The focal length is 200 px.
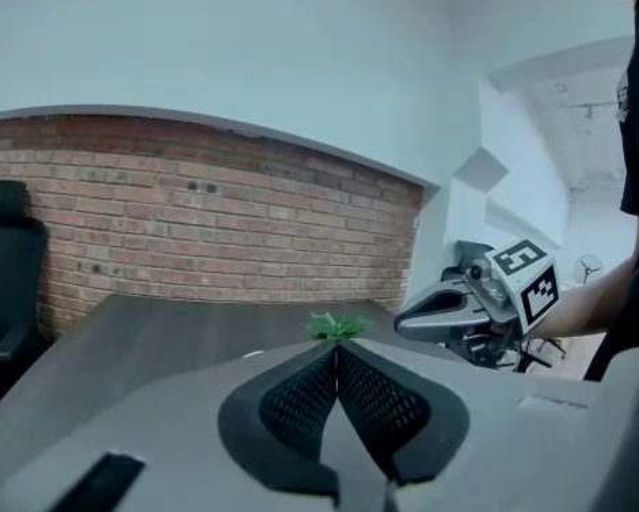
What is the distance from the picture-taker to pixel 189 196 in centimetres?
66.0

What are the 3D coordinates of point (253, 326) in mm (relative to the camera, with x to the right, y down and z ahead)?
(-225, 240, 674)

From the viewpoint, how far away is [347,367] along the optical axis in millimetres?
95

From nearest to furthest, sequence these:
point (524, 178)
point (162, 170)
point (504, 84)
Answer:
point (162, 170)
point (504, 84)
point (524, 178)

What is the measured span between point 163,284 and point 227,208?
37.8cm

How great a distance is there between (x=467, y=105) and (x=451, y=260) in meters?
0.826

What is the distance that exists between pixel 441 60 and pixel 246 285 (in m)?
1.570

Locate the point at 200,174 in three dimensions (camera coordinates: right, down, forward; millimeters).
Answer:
(-436, -282, 655)

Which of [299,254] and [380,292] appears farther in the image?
[380,292]

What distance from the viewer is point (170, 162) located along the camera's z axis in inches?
23.74

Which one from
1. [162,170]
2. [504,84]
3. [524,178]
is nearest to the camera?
[162,170]

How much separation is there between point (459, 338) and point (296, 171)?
77.0 cm

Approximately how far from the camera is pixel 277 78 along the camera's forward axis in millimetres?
545

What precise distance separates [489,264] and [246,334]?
2.126ft

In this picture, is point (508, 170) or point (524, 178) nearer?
point (508, 170)

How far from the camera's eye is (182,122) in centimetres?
58.0

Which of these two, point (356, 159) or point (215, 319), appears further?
point (356, 159)

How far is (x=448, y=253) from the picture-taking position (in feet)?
3.095

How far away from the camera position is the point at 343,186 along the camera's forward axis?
2.850ft

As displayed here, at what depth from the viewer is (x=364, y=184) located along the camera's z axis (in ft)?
2.955

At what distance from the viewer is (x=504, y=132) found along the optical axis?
754 mm

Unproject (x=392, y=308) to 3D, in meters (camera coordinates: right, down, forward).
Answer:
(0.421, 0.316, 1.139)

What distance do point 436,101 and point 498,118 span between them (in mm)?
381
